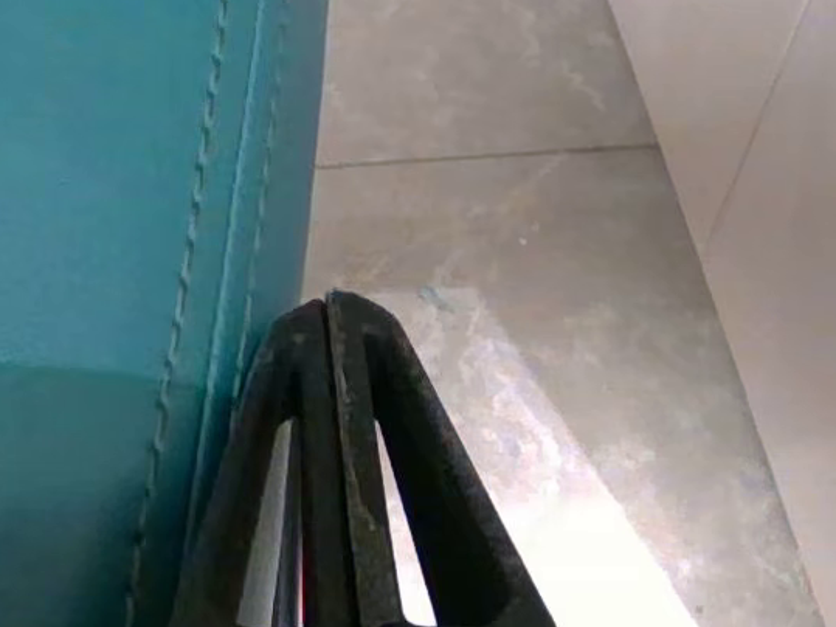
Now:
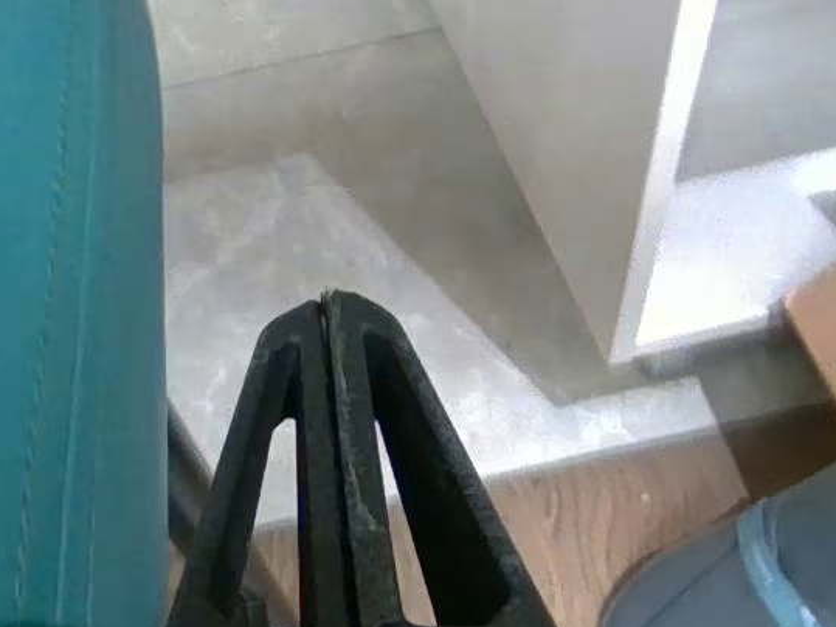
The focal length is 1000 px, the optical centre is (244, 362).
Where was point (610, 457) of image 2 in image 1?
out of view
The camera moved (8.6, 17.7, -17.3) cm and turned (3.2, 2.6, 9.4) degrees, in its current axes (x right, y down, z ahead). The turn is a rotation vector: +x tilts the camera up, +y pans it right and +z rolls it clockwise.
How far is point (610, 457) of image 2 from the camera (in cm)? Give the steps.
Same point in image 1: out of view, so can't triangulate
Depth by eye ≈ 80.7 cm
